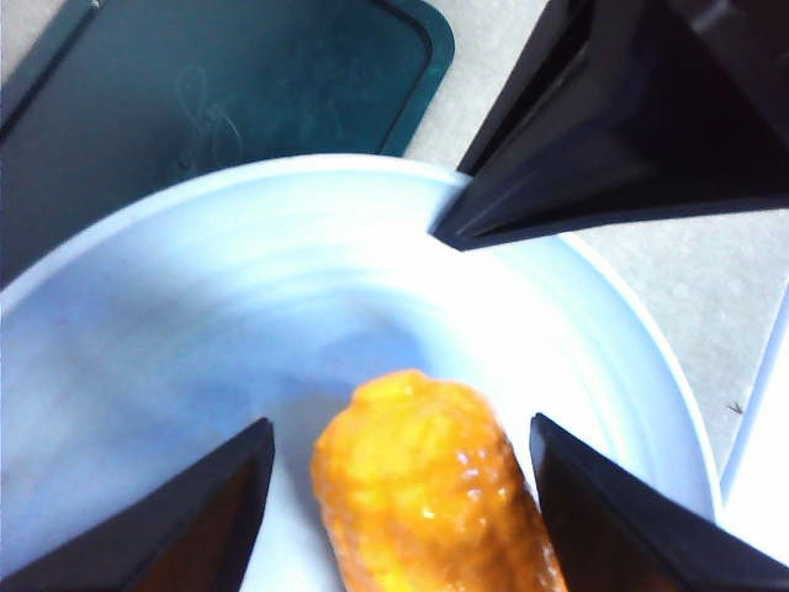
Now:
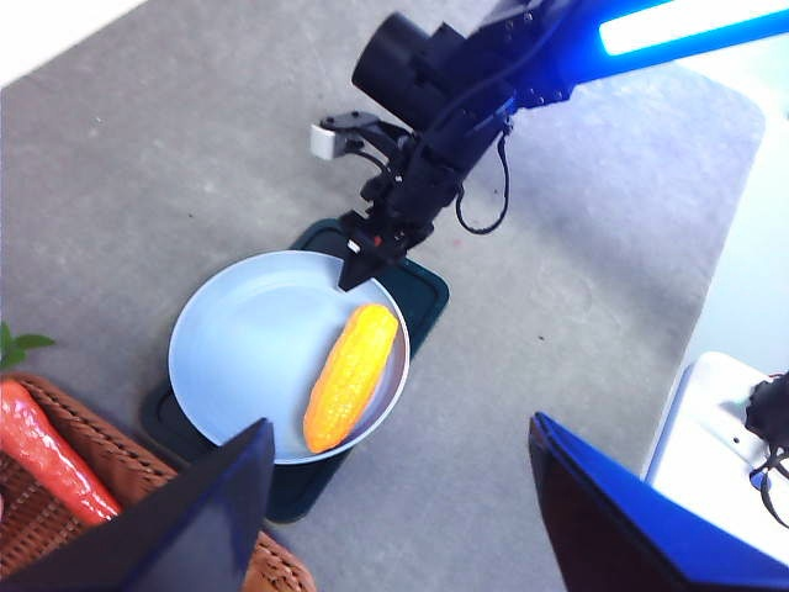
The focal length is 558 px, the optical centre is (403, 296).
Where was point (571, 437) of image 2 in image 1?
on the gripper
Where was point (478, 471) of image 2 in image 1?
hidden
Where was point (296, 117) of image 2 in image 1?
out of view
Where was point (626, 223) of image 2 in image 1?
out of view
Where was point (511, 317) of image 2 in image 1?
hidden
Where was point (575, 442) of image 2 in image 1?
on the gripper
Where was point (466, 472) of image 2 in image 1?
hidden
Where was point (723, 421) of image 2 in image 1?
out of view
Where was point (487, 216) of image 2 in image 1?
out of view
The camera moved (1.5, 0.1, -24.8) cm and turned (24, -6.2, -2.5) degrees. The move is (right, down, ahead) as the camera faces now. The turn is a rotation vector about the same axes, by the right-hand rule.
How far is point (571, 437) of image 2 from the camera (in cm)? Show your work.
Match in image 1: it moves with the camera, so can't triangulate
Depth ≈ 10.8 cm
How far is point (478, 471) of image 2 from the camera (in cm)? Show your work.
Match in image 1: hidden, so can't triangulate
Depth ≈ 47.8 cm
